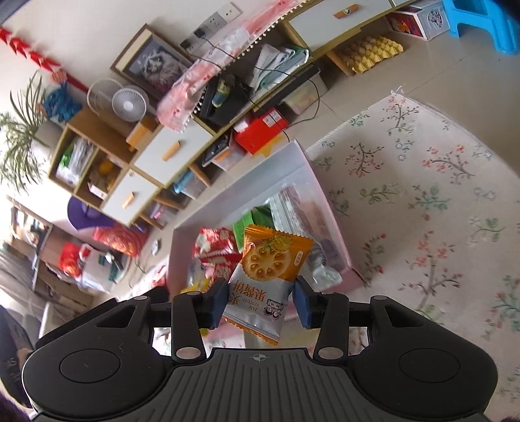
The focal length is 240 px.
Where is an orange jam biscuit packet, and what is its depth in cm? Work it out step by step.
Pixel: (270, 269)
Edges: (246, 329), (280, 231)
Apparent size = sqrt((280 - 246)^2 + (329 - 231)^2) = 104 px
Real size ≈ 6.0 cm
Depth = focal length * real size / apparent size = 240 * 6.0 / 104 = 13.8 cm
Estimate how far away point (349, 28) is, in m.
0.681
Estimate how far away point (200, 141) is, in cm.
99.2
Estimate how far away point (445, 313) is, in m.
0.139
